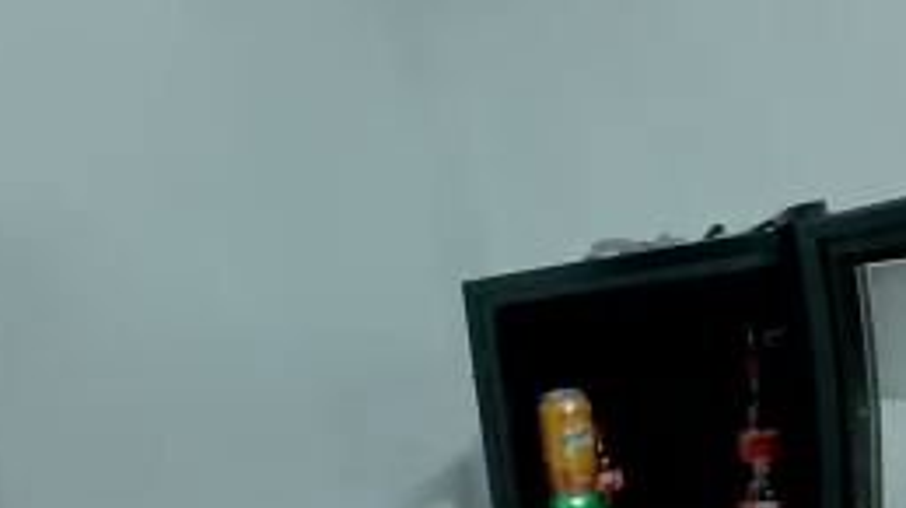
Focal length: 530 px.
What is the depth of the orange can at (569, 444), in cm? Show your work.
True size ≈ 10.7 cm
Edge pixels: (564, 389), (573, 487)
Apparent size = √((573 - 564)² + (487 - 389)²) = 98 px
Depth = focal length · true size / apparent size = 530 · 10.7 / 98 = 57.9 cm
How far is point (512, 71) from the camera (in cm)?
94.0
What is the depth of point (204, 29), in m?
0.626
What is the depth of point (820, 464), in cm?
37.3
